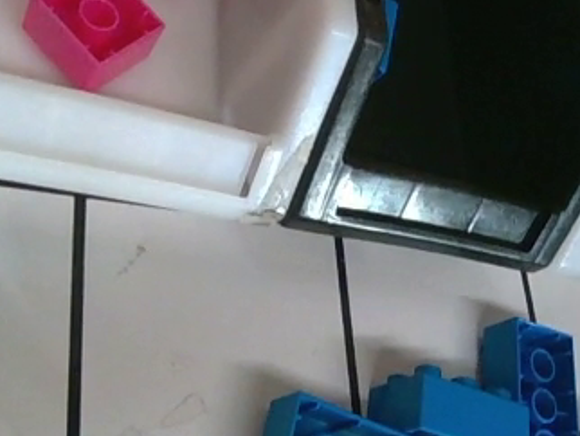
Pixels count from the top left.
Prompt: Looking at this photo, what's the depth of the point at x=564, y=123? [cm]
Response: 28.4

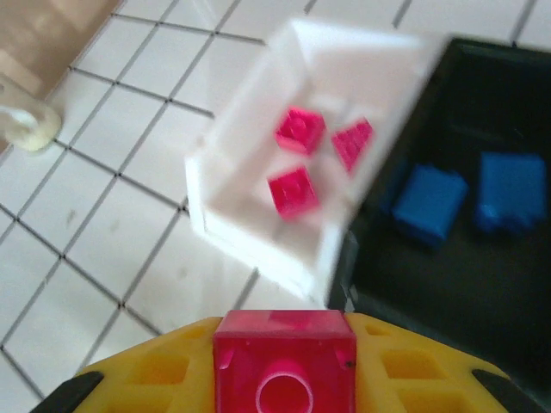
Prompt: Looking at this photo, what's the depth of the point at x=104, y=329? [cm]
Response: 29.7

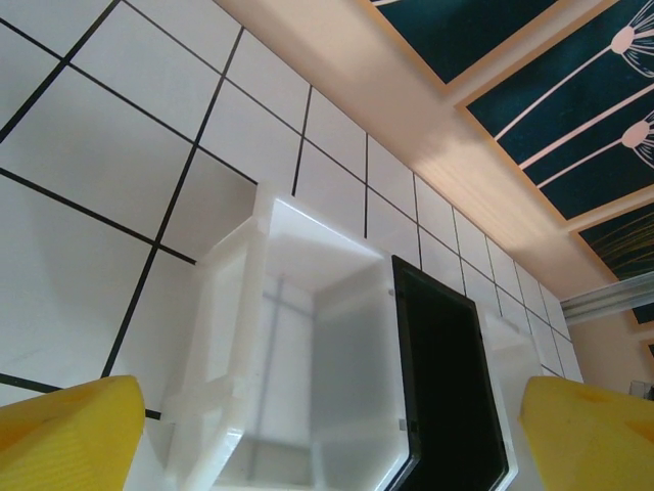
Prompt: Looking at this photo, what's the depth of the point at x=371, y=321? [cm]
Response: 29.8

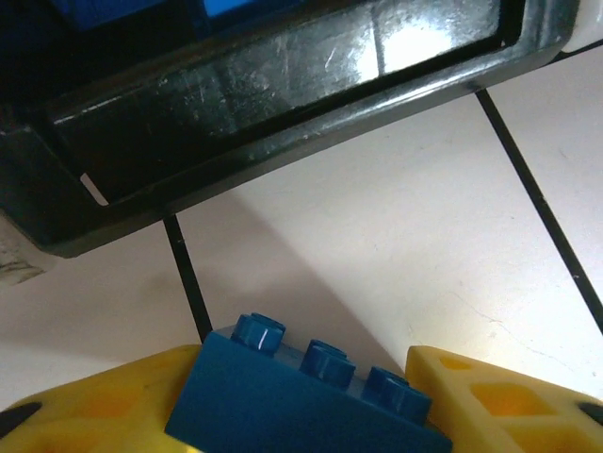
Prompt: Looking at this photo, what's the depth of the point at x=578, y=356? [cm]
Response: 9.6

